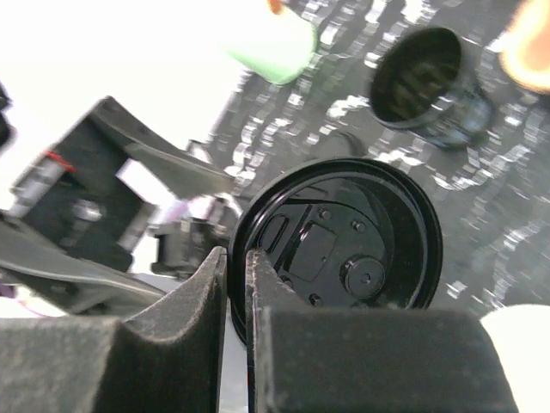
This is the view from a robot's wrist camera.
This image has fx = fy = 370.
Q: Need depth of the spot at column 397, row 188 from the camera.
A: 15.0 cm.
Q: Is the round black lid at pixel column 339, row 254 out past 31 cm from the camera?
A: No.
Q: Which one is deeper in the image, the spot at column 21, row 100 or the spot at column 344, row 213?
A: The spot at column 21, row 100.
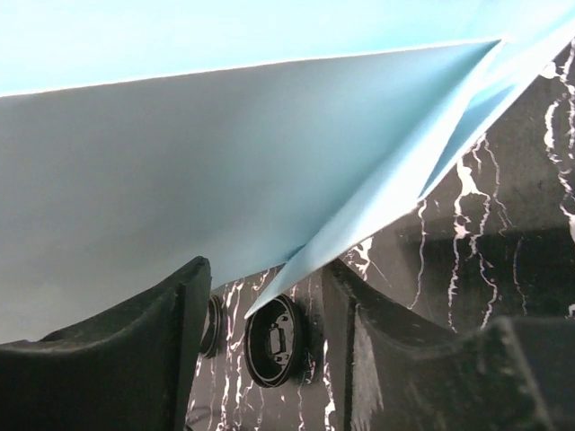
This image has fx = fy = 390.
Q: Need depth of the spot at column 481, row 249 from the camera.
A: 23.6 cm.
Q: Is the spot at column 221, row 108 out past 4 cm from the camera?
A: Yes.
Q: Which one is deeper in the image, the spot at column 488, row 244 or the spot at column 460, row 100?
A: The spot at column 488, row 244.
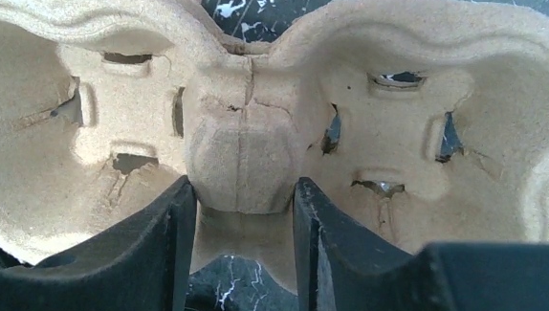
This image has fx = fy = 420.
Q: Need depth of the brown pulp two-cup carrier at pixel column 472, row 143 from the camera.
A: 14.9 cm.
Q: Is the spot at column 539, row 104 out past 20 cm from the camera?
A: No.
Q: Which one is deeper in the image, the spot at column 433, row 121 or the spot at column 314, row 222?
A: The spot at column 433, row 121.
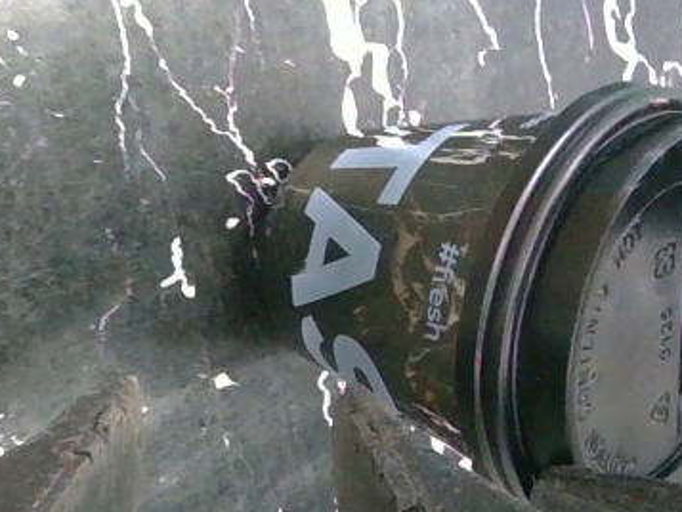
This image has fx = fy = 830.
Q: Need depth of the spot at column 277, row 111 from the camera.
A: 21.9 cm.
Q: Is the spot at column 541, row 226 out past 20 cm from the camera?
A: No.
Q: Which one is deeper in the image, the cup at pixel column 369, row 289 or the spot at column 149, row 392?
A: The spot at column 149, row 392.
